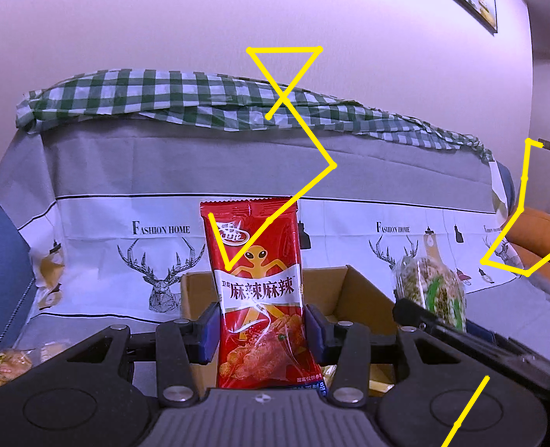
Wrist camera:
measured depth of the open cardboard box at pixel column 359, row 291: 450 millimetres.
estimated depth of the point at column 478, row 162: 976 millimetres.
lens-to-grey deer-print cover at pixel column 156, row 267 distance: 570 millimetres.
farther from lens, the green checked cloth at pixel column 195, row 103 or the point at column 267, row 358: The green checked cloth at pixel column 195, row 103.
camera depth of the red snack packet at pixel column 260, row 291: 150 millimetres.
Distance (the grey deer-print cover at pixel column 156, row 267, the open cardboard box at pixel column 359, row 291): 405 millimetres.
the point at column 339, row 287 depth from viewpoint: 486 millimetres.
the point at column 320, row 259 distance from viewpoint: 689 millimetres.
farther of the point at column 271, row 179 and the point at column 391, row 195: The point at column 391, row 195.
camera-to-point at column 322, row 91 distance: 796 millimetres.
